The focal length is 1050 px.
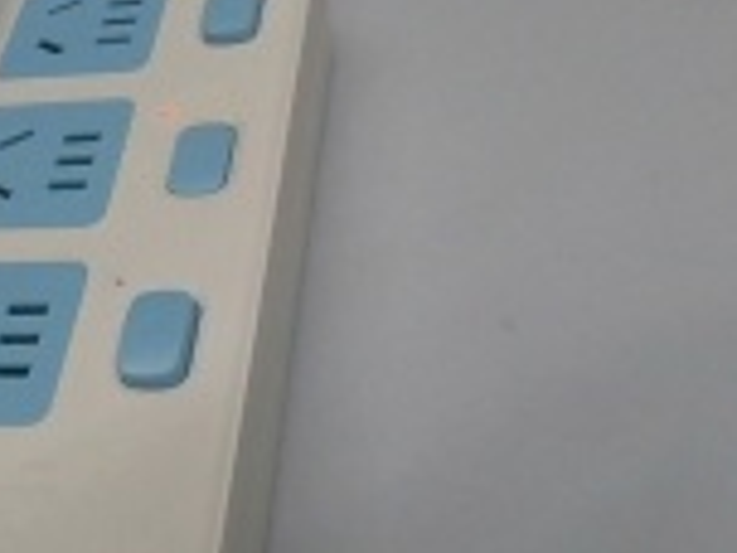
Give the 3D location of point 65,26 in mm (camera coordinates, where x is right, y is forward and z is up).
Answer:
(-66, 226, 54)

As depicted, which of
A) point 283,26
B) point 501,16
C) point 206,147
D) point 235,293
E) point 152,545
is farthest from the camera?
point 501,16

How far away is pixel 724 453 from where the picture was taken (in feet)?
0.588

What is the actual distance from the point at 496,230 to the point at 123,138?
2.99 inches

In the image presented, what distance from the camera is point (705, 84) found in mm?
236

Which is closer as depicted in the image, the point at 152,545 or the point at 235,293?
the point at 152,545

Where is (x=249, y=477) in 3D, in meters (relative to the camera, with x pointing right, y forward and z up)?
(-0.019, 0.163, -0.032)

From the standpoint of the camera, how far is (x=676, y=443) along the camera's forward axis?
18.1 centimetres

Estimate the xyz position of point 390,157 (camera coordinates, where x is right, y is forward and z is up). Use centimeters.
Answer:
(0.4, 23.1, 2.5)

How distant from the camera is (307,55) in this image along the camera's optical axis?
0.221m

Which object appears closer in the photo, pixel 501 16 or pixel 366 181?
pixel 366 181

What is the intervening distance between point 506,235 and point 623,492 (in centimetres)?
6.0

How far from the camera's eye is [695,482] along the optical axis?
6.93 inches

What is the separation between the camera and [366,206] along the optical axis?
22.3 centimetres

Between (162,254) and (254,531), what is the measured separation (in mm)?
51

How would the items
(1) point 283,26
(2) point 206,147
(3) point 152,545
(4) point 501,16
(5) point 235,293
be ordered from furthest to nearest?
(4) point 501,16 > (1) point 283,26 > (2) point 206,147 > (5) point 235,293 > (3) point 152,545

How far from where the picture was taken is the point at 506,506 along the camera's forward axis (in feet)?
0.577

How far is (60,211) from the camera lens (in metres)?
0.190

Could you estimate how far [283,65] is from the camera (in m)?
0.211

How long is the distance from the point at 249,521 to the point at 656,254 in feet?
0.315

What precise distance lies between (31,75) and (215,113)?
44 mm

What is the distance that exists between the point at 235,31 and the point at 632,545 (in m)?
0.124

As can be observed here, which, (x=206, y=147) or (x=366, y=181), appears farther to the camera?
(x=366, y=181)
